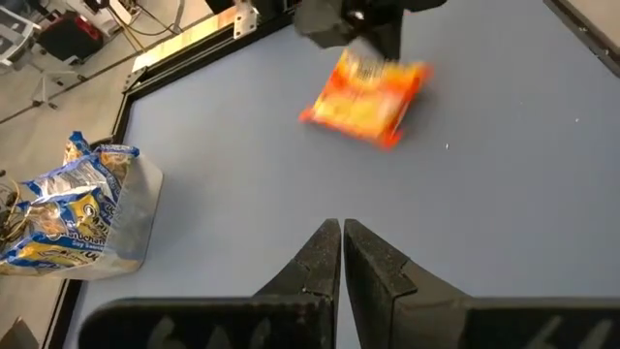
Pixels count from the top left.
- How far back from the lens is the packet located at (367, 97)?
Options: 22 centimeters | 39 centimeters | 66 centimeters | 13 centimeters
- 39 centimeters
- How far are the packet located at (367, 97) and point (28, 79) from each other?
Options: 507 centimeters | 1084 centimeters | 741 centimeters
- 507 centimeters
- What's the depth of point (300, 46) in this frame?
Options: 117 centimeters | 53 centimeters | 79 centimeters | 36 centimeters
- 53 centimeters
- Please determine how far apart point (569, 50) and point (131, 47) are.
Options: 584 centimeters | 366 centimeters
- 366 centimeters
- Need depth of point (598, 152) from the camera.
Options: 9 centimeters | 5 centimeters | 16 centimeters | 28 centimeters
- 28 centimeters
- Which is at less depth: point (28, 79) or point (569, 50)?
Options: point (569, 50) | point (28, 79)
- point (569, 50)
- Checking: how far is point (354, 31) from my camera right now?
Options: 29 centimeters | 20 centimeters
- 29 centimeters
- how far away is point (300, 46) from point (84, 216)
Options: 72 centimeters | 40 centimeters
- 40 centimeters
